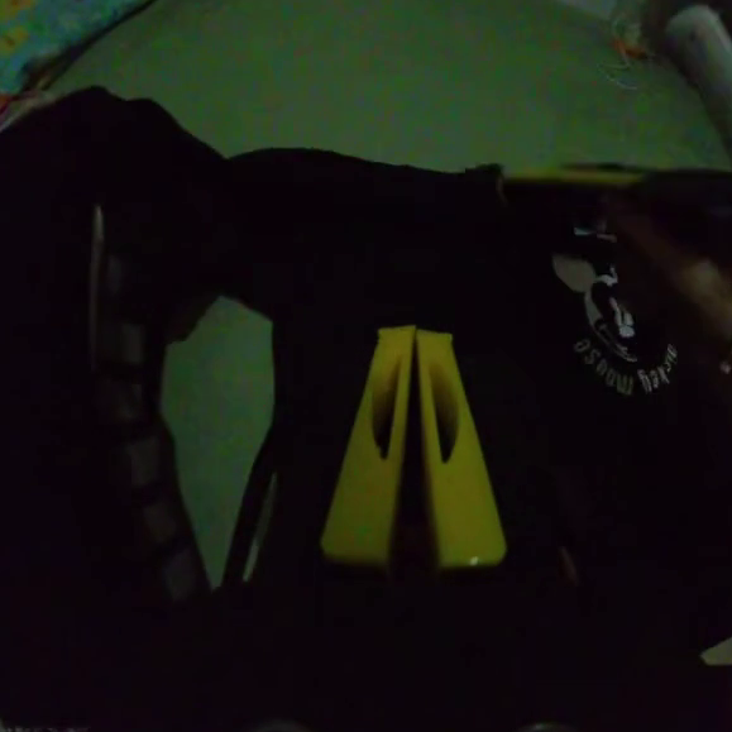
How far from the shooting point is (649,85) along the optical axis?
0.577 m

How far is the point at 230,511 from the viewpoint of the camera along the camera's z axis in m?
0.261

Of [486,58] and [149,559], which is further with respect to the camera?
[486,58]

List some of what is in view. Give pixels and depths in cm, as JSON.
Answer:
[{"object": "green bed sheet", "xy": [402, 53], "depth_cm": 46.4}]

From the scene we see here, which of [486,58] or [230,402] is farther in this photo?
[486,58]

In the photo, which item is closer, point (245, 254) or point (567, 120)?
point (245, 254)

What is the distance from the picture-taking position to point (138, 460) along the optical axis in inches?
8.15

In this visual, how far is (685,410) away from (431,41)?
745 mm

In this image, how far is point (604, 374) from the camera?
304 millimetres

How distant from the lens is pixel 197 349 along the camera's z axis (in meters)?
0.290

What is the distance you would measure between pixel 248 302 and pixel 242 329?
2.4cm

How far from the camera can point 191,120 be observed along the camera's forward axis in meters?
0.380

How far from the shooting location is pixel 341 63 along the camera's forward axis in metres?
0.441

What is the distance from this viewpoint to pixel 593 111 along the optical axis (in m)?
0.466

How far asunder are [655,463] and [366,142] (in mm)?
489

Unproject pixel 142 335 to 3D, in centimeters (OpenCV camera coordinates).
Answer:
(-16.6, -2.1, 23.7)

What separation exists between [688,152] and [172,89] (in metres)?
1.015

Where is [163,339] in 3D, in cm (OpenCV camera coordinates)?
(-17.6, -2.2, 28.5)
